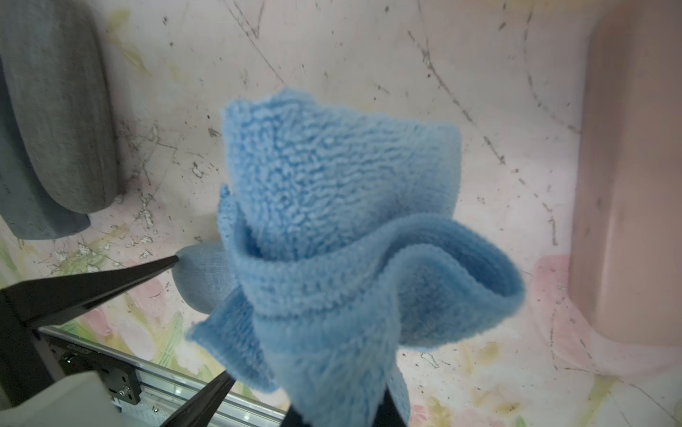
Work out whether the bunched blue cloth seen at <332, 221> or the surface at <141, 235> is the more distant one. The surface at <141, 235>, it's more distant.
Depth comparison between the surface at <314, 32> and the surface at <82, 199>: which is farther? Farther: the surface at <82, 199>
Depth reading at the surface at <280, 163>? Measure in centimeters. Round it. Approximately 5 cm.
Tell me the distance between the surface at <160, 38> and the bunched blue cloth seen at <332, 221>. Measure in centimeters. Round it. They're about 22 cm apart.
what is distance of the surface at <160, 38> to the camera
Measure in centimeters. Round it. 18 cm.
